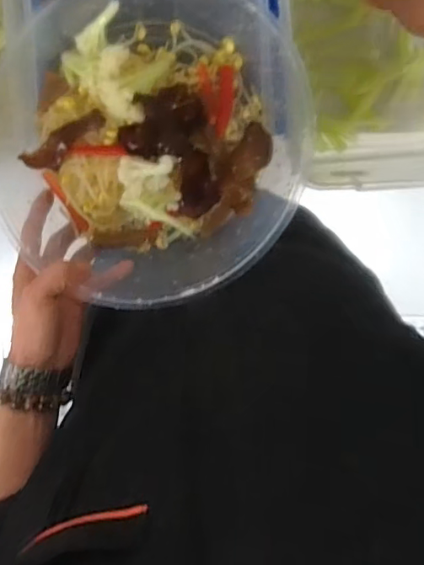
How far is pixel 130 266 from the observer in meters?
0.529

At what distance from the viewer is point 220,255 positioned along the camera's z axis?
49.8cm

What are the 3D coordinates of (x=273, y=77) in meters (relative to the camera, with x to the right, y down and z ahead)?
(0.060, -0.204, 0.501)

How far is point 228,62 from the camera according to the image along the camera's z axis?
1.604 ft

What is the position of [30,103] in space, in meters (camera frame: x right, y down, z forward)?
(-0.187, -0.185, 0.503)

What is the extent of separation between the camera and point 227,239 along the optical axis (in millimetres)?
508

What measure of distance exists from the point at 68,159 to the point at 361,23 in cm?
38.1

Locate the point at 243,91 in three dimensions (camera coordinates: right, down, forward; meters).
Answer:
(0.031, -0.192, 0.506)

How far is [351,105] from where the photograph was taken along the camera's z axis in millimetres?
633

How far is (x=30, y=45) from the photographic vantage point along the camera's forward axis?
474 millimetres

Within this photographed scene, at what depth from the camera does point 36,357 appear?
0.466 meters

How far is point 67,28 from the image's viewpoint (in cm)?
47.2

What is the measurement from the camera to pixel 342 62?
0.616m
